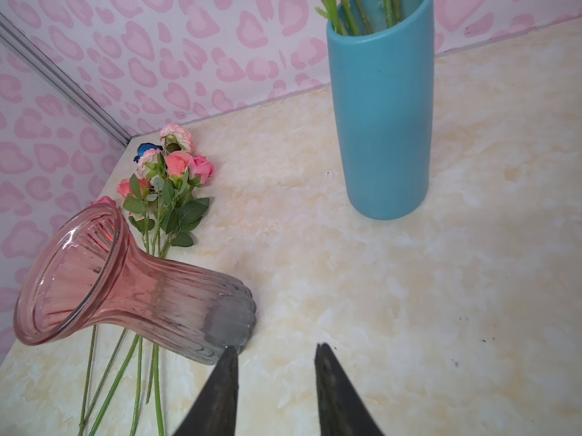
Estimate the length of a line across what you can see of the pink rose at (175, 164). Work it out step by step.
True size ≈ 5.4 cm
Endpoints: (168, 174), (185, 152)
Apparent size = √((185 − 168)² + (174 − 152)²) = 28 px
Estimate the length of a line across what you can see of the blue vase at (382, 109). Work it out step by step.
True size ≈ 8.3 cm
Endpoints: (334, 109), (432, 109)
Apparent size = 432 − 334 = 98 px
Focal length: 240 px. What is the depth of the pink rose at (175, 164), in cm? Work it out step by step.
Depth = focal length × true size / apparent size = 240 × 5.4 / 28 = 46.3 cm
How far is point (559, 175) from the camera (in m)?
0.267
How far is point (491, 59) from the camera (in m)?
0.374
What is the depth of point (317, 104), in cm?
48.7
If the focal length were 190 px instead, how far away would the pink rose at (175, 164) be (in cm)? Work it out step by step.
Depth = focal length × true size / apparent size = 190 × 5.4 / 28 = 36.6 cm
